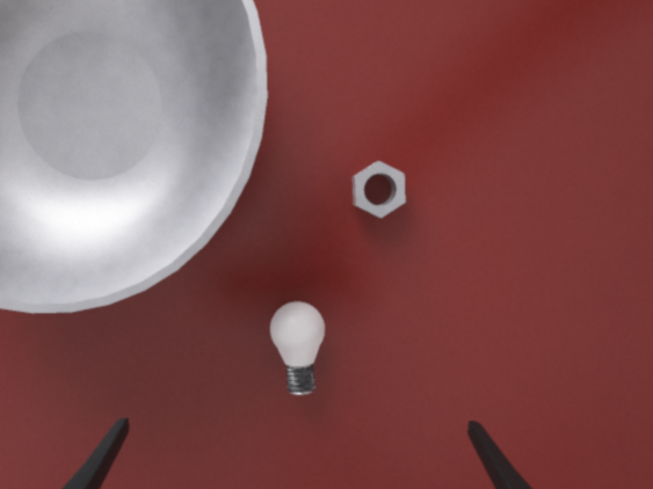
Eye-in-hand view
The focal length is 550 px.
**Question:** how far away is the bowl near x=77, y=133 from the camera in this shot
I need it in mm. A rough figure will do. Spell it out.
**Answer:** two hundred nineteen millimetres

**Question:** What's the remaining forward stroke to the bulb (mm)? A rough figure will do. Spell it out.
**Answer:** seventy-four millimetres

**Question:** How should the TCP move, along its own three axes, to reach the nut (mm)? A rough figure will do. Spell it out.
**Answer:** right: thirty-eight millimetres, up: forty-three millimetres, forward: ninety-four millimetres

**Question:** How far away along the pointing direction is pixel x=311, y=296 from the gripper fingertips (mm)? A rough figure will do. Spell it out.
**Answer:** ninety-seven millimetres

